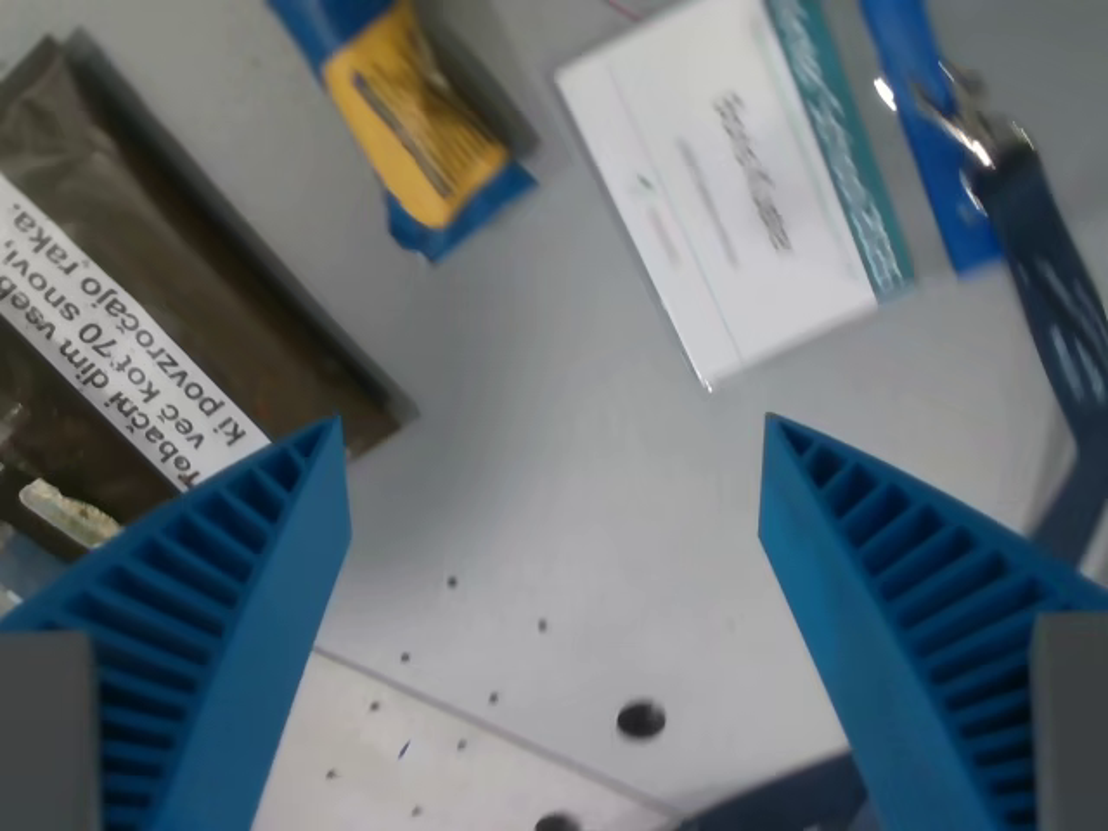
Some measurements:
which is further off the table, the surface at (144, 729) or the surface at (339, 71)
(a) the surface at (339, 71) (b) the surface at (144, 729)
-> (b) the surface at (144, 729)
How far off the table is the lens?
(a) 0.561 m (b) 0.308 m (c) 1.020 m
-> (b) 0.308 m
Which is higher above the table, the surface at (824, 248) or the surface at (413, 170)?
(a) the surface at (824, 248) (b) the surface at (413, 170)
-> (b) the surface at (413, 170)
